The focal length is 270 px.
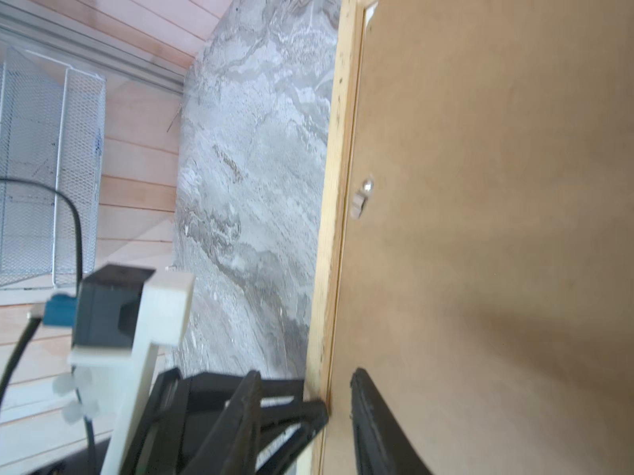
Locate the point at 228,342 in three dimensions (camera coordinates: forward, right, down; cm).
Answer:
(31.4, -10.7, 11.8)

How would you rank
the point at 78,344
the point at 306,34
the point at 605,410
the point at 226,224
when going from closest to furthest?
the point at 605,410, the point at 78,344, the point at 306,34, the point at 226,224

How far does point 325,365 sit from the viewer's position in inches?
6.84

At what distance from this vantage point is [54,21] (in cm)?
42.8

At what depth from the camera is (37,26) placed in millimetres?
417

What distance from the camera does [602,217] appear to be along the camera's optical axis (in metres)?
0.091

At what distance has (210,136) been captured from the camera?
396 millimetres

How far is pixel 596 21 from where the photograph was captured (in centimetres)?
9.4

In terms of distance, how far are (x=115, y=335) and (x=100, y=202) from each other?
1.808 feet

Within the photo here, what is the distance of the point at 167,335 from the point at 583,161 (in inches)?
6.92

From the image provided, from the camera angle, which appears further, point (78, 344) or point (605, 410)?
point (78, 344)

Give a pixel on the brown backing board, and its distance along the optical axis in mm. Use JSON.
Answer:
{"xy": [520, 329], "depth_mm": 105}

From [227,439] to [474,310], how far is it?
0.341ft

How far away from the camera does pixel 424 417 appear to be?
0.424 feet

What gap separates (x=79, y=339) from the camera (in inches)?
4.50

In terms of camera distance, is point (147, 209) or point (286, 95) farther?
point (147, 209)

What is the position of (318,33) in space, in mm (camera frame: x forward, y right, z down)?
(212, 1, -154)

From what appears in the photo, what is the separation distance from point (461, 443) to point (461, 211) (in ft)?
0.306
